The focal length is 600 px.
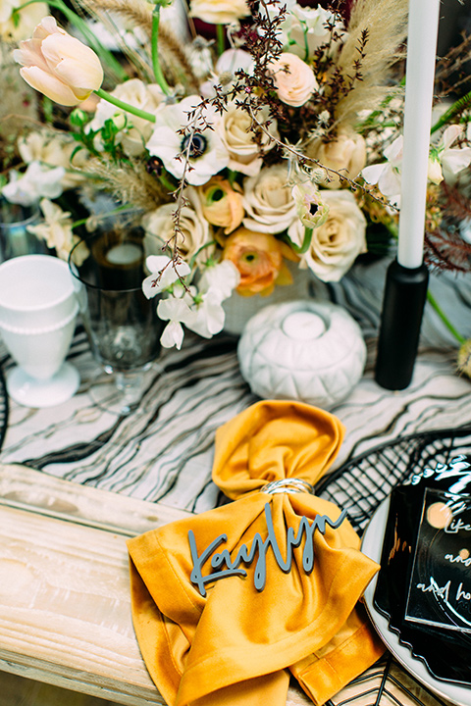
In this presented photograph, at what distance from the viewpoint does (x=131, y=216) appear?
70cm

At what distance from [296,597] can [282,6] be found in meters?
0.52

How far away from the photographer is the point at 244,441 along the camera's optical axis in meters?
0.60

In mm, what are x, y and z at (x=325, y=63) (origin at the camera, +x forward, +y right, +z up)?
(581, 87, 280)

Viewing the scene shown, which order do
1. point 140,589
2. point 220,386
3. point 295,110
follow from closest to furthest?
point 140,589, point 295,110, point 220,386

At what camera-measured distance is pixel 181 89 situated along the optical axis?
63 cm

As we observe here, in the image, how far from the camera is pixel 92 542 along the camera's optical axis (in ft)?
1.83

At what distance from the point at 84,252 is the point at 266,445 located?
0.29 m

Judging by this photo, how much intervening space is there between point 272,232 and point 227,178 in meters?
0.09

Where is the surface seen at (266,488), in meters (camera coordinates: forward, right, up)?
(0.54, 0.03, -0.12)

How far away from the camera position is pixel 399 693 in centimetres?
45

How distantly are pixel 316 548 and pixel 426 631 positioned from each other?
0.10 metres

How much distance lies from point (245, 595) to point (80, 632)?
0.46 ft

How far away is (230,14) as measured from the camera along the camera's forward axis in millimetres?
602

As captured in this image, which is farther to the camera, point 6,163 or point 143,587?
point 6,163

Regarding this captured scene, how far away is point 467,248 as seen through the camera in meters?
0.65

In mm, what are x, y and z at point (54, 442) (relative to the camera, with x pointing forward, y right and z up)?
(662, -200, -99)

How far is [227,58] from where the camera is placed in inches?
25.1

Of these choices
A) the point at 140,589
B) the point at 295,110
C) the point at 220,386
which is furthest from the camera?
the point at 220,386

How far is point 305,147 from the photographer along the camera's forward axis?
63cm

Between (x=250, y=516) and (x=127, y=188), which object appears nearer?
(x=250, y=516)

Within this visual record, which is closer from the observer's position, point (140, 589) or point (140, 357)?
point (140, 589)

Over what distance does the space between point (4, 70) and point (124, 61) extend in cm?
22
